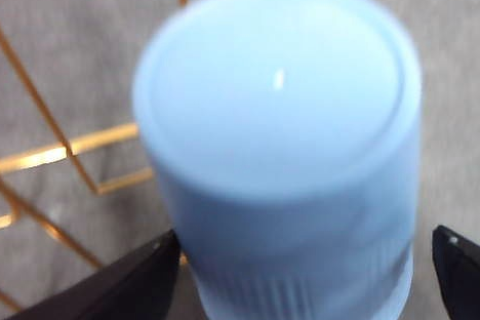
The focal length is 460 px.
- Give me the in-plane correction for aiming the gripper at the cup located at (279,160). Use centimetres. Format: JSON Use signs: + is right and down.
- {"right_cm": -0.5, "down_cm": -4.0}
- depth from camera for the cup located at (279,160)
Use centimetres. Format: JSON
- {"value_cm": 8.4}
